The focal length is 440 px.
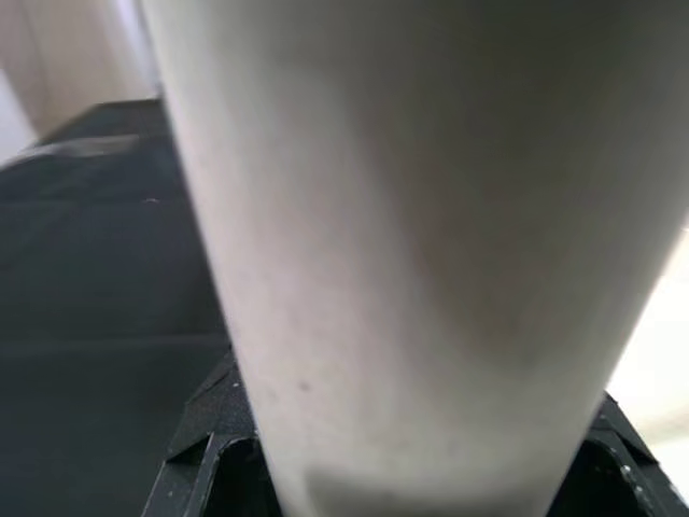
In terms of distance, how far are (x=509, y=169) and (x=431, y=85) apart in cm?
1.1

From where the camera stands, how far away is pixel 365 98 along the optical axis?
40 millimetres

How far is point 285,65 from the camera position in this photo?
0.129 ft

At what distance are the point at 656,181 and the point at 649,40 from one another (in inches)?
0.56

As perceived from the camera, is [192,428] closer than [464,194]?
No

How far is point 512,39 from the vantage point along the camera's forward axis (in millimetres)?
36

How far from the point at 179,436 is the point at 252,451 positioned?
0.038 feet

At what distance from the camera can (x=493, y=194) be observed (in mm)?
42

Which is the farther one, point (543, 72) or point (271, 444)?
point (271, 444)

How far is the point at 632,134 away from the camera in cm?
4.1

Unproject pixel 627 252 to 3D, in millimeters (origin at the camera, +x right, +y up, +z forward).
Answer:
(31, 0, 47)

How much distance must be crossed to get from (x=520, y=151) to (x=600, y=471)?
4.9 cm

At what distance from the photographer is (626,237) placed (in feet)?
0.152

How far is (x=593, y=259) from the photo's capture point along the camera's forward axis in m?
0.046

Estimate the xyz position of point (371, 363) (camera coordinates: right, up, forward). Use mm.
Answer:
(3, -13, 52)

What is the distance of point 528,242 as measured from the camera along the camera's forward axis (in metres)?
0.044

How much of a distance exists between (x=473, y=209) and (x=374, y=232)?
1.0 cm

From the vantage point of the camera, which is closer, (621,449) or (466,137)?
(466,137)

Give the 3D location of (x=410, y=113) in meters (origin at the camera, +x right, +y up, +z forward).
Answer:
(0.006, 0.013, 0.040)

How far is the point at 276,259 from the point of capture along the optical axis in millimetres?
49
